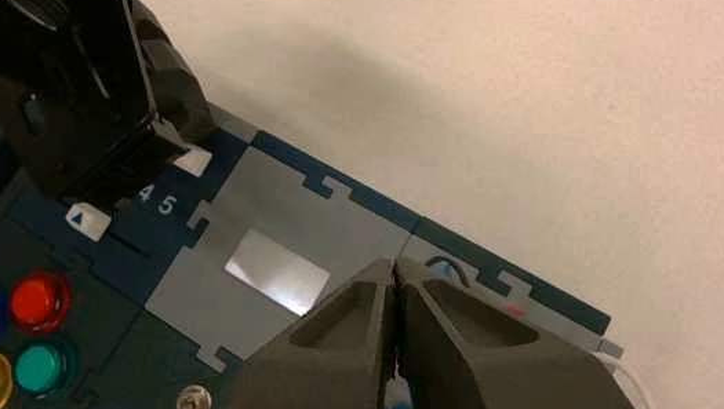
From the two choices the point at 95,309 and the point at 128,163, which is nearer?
the point at 128,163

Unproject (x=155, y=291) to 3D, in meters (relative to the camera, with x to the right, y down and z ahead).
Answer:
(-0.103, 0.043, 0.295)

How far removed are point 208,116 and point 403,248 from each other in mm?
116

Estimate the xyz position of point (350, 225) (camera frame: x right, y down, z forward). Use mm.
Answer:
(-5, 10, 294)

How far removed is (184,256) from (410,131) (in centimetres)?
17.3

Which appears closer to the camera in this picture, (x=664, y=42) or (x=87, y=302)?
(x=87, y=302)

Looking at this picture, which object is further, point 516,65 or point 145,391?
point 516,65

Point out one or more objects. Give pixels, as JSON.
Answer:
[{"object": "top slider", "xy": [192, 161]}]

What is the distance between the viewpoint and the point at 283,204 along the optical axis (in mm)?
300

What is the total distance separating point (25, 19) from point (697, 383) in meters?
0.372

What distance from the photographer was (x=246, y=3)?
436 mm

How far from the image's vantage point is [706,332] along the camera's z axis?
13.45 inches

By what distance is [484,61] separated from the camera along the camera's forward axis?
0.401 meters

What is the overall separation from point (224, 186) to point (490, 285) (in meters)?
0.143

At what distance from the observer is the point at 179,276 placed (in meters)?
0.296

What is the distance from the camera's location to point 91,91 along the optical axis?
0.194 meters

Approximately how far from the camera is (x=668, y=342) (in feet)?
1.124

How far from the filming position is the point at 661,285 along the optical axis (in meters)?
0.351
